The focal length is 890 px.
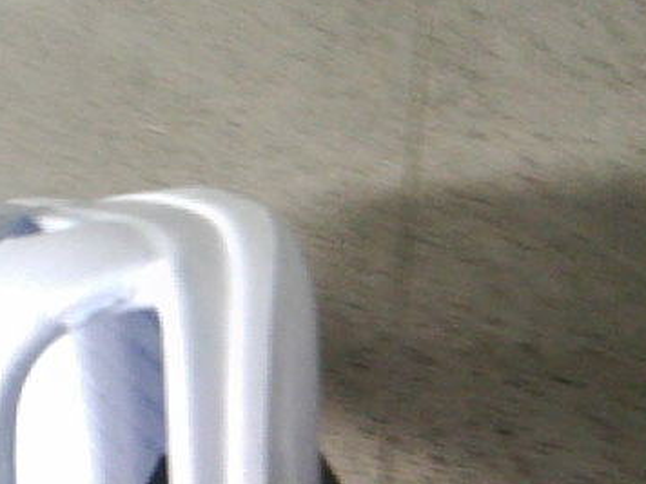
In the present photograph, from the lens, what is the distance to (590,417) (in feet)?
0.90

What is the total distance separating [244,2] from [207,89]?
0.04m

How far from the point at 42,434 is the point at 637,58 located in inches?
8.74

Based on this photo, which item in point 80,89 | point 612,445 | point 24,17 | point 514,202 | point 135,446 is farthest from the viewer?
point 24,17

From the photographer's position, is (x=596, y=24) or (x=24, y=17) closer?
(x=596, y=24)

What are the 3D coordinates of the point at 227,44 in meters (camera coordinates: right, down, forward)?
(-0.046, -0.095, 0.433)

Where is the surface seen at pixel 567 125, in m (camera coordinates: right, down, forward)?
(0.079, -0.038, 0.308)

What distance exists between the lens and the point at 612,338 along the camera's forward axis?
0.28 meters

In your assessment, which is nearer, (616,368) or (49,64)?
(616,368)

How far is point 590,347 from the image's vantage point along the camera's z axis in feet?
0.92

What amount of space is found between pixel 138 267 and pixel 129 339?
0.220 ft

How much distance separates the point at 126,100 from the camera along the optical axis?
18.71 inches

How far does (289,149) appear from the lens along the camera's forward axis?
386mm

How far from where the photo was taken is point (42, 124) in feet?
1.72

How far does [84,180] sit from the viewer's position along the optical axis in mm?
480

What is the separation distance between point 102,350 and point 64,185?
1.134 feet

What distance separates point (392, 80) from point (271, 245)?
0.893ft

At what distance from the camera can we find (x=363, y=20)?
1.248 feet

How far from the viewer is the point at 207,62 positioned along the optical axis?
0.44m

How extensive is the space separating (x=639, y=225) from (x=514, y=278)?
4.1 cm

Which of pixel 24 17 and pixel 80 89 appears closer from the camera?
pixel 80 89

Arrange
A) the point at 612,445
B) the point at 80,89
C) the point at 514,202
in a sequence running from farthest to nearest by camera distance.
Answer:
1. the point at 80,89
2. the point at 514,202
3. the point at 612,445

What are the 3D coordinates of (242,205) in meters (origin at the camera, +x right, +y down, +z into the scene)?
(-0.009, -0.004, 0.105)
